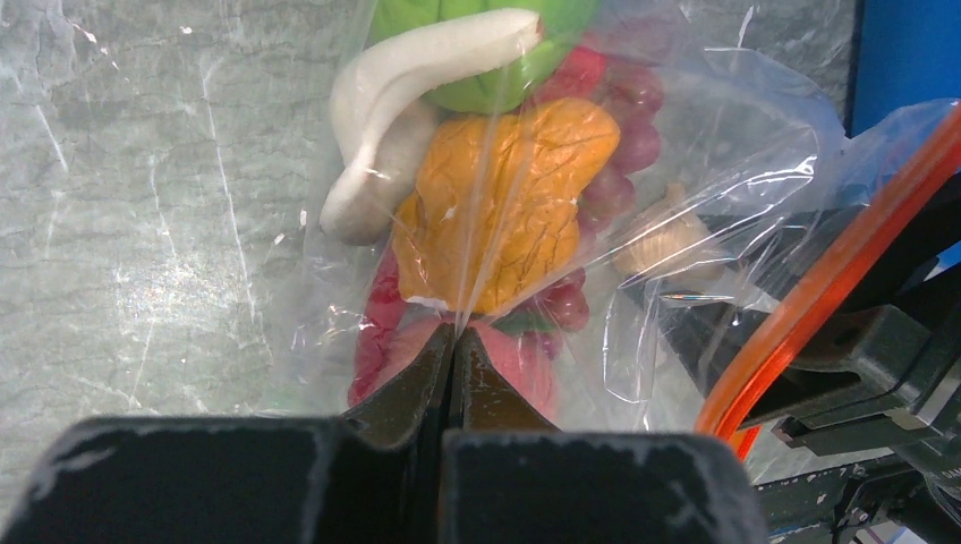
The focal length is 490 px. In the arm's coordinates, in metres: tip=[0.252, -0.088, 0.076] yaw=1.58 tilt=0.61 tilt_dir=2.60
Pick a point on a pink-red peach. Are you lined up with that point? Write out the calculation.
Pink-red peach: at (516, 357)
Spot straight below the gripper: (441, 305)
Error right in the picture ≈ 0.025 m
Error up in the picture ≈ -0.019 m
Picture right, in the arm's axes = (cos(yaw), sin(yaw)) = (cos(1.58), sin(1.58)) = (-0.009, 1.000)
Picture up, in the arm's axes = (-sin(yaw), cos(yaw)) = (-1.000, -0.009)
Move = error right · picture right + error up · picture up = 0.025 · (-0.009, 1.000) + (-0.019) · (-1.000, -0.009) = (0.019, 0.025) m
New position = tip + move = (0.252, -0.088) + (0.019, 0.025) = (0.271, -0.063) m
Length of the move = √(0.019² + 0.025²) = 0.031 m
Lined up (within 0.02 m)? 0.031 ≥ 0.02, so no
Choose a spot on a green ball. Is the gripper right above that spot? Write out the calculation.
Green ball: at (499, 86)
Spot straight below the gripper: (441, 305)
Error right in the picture ≈ 0.017 m
Error up in the picture ≈ 0.070 m
Picture right, in the arm's axes = (cos(yaw), sin(yaw)) = (cos(1.58), sin(1.58)) = (-0.009, 1.000)
Picture up, in the arm's axes = (-sin(yaw), cos(yaw)) = (-1.000, -0.009)
Move = error right · picture right + error up · picture up = 0.017 · (-0.009, 1.000) + 0.070 · (-1.000, -0.009) = (-0.070, 0.016) m
New position = tip + move = (0.252, -0.088) + (-0.070, 0.016) = (0.182, -0.072) m
Length of the move = √((-0.070)² + 0.016²) = 0.072 m
Lined up (within 0.02 m)? 0.072 ≥ 0.02, so no
